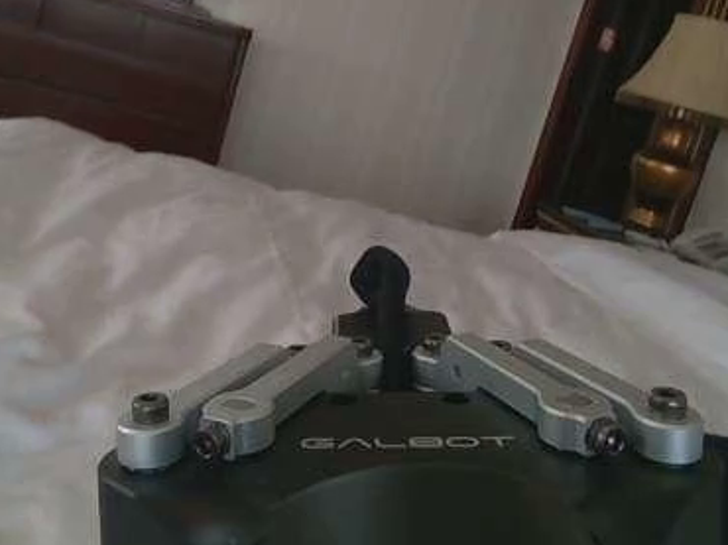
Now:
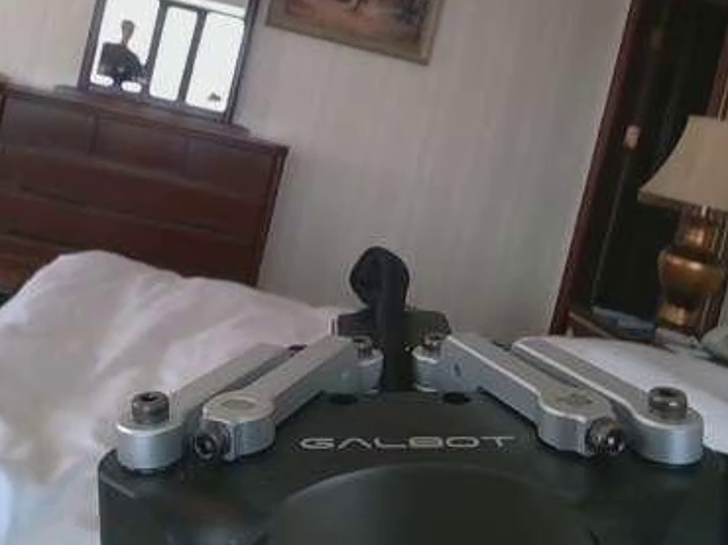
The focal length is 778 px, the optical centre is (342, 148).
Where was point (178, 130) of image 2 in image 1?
[134, 7]
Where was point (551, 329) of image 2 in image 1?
[515, 223]
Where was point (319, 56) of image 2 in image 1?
out of view
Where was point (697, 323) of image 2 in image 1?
[665, 226]
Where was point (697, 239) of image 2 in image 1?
[673, 141]
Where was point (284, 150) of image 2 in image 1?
[247, 34]
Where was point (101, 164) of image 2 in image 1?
[50, 39]
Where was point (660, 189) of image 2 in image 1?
[640, 89]
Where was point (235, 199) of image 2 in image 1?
[194, 84]
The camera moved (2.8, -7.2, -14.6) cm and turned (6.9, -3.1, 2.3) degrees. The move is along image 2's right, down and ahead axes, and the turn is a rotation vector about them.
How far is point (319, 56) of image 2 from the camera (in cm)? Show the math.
In image 1: out of view, so can't triangulate
Estimated depth: about 366.4 cm
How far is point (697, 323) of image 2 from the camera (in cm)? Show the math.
In image 1: (665, 226)
Lens distortion: small
Without the rotation = (665, 226) rotated by (-6.9, 3.1, -2.3) degrees = (727, 311)
Parallax in x = 727 - 697 = 30 px
Pixels from centre = 727 - 342 = 385 px
Depth = (focal length * move right - pixels from centre * move ahead) / parallax = (778 * 2.8 - 385 * (-14.6)) / 30 = (2178.4 - (-5621)) / 30 = 7799.4 / 30 = 260.0 cm
